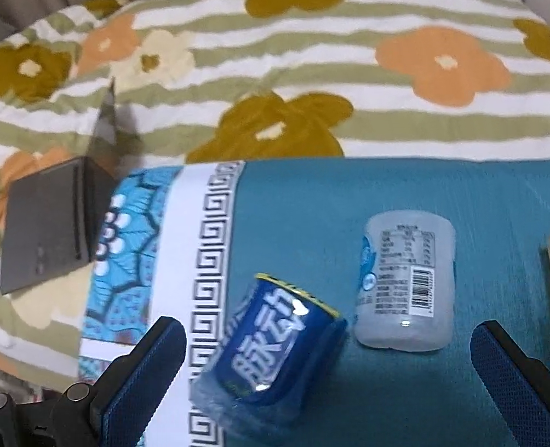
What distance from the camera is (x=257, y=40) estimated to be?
69.2 centimetres

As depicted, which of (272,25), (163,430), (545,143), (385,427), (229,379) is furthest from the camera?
(272,25)

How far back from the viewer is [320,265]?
0.241 meters

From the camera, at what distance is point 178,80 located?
2.247 feet

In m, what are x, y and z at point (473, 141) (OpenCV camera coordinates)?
(0.326, -0.140, 0.481)

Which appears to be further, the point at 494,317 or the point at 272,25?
the point at 272,25

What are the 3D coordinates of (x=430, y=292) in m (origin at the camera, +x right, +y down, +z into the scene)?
(0.081, 0.036, 0.161)

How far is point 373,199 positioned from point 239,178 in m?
0.115

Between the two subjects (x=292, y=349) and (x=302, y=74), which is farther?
(x=302, y=74)

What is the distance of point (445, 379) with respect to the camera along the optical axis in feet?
0.610

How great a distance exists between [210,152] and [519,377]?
0.542m

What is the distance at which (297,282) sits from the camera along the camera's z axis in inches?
9.37

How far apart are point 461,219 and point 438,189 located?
0.105 ft

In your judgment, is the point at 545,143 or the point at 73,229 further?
the point at 73,229

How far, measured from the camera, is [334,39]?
0.647 m

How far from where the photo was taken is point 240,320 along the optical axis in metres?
0.173

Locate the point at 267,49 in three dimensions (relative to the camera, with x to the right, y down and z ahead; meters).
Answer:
(-0.029, -0.378, 0.670)

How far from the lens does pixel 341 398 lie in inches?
7.68

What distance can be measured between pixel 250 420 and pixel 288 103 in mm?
539

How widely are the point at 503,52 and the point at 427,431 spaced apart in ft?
2.591

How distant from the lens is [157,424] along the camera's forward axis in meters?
0.204

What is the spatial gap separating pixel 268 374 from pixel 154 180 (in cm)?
22.3

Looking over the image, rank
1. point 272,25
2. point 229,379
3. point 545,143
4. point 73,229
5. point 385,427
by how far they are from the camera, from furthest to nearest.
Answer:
point 272,25 > point 73,229 > point 545,143 > point 385,427 > point 229,379
